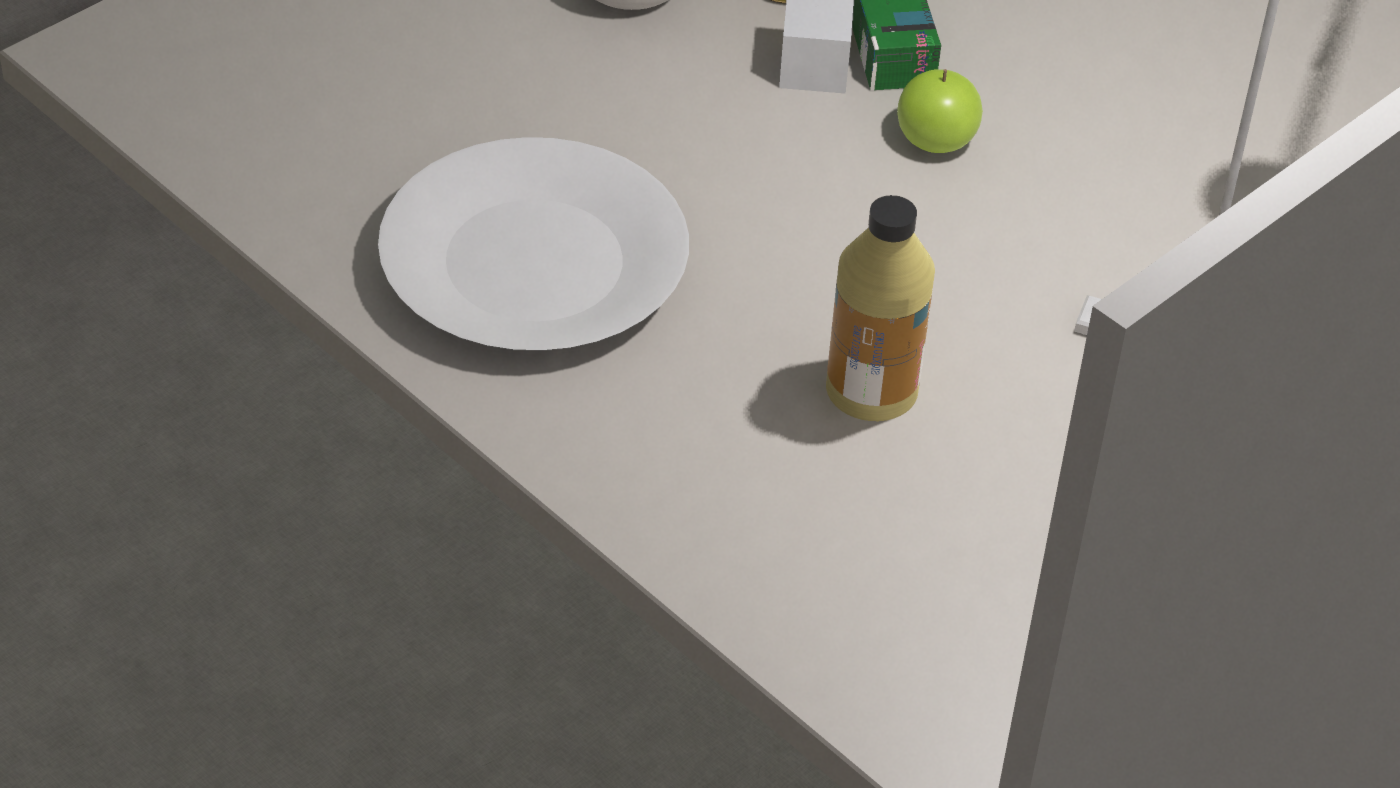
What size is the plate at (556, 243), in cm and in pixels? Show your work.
True size ≈ 21.4 cm
Edges: (378, 243), (688, 243)
Apparent size = 688 - 378 = 310 px
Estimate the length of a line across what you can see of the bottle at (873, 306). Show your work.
True size ≈ 6.1 cm
Edges: (834, 302), (928, 313)
Apparent size = √((928 - 834)² + (313 - 302)²) = 95 px
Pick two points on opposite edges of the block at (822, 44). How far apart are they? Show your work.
True size ≈ 4.9 cm
Edges: (783, 41), (849, 47)
Apparent size = √((849 - 783)² + (47 - 41)²) = 66 px
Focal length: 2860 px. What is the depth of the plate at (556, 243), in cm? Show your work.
Depth = focal length · true size / apparent size = 2860 · 21.4 / 310 = 197.4 cm
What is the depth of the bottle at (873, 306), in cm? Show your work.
Depth = focal length · true size / apparent size = 2860 · 6.1 / 95 = 183.6 cm
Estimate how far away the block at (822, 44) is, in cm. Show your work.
Depth = focal length · true size / apparent size = 2860 · 4.9 / 66 = 212.3 cm
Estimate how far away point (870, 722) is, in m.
1.730
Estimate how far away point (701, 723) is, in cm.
279.9
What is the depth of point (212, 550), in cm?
292.6
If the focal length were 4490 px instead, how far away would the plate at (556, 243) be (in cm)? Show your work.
Depth = focal length · true size / apparent size = 4490 · 21.4 / 310 = 310.0 cm
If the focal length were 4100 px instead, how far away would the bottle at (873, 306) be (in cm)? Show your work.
Depth = focal length · true size / apparent size = 4100 · 6.1 / 95 = 263.3 cm
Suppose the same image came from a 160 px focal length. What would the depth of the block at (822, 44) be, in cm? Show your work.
Depth = focal length · true size / apparent size = 160 · 4.9 / 66 = 11.9 cm
